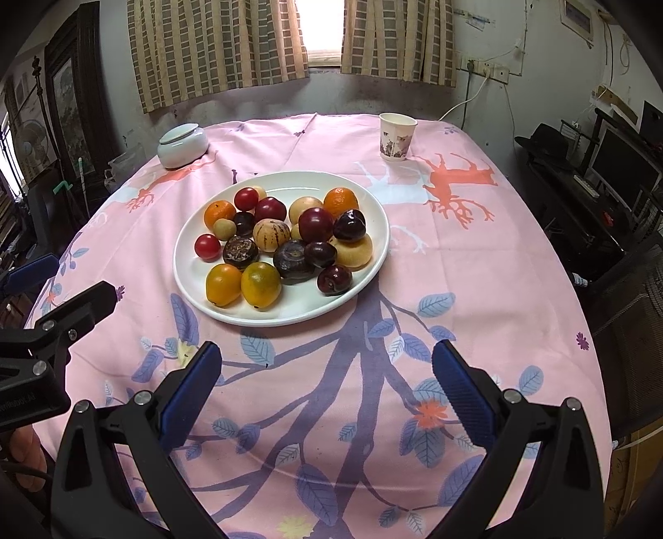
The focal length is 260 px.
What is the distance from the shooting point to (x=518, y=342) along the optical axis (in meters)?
0.194

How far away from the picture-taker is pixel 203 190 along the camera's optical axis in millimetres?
413

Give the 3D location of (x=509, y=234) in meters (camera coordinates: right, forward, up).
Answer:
(0.251, 0.285, 0.051)

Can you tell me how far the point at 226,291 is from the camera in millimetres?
228

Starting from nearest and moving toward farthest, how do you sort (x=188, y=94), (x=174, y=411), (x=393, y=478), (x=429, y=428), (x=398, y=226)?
(x=174, y=411)
(x=393, y=478)
(x=429, y=428)
(x=398, y=226)
(x=188, y=94)

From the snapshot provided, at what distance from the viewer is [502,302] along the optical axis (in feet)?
0.737

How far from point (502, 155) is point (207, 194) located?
1.331 metres

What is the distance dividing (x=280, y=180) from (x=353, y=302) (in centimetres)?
22.4

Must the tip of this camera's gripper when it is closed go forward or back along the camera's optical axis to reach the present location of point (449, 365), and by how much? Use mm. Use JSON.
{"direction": "back", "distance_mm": 36}

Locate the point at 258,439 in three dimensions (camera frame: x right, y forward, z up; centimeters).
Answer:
(-5.5, 16.6, -13.5)

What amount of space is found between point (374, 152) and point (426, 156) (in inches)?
4.15

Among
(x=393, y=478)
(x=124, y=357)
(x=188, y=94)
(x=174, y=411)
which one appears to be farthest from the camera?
(x=188, y=94)

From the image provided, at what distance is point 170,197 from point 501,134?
1.368m

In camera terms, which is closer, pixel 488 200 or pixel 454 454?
pixel 454 454

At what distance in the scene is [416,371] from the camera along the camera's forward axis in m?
0.196

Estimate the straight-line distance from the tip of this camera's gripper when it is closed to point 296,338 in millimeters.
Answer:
103

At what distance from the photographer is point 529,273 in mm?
243

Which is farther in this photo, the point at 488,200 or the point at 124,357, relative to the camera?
the point at 488,200

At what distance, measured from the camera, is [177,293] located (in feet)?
0.853

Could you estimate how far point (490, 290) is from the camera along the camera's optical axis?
0.778ft

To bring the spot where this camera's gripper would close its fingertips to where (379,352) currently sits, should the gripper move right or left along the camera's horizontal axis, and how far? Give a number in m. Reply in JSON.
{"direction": "right", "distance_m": 0.044}

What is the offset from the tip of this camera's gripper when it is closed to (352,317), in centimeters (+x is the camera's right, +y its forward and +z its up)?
(2.2, 10.8, -0.7)

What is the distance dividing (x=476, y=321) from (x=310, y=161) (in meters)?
0.397

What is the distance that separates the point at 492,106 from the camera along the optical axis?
0.822 m

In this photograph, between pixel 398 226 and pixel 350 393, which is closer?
pixel 350 393

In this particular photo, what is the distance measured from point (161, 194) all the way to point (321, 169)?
332mm

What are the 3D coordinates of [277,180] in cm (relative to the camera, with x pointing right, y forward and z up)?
(-7.6, 36.3, 13.6)
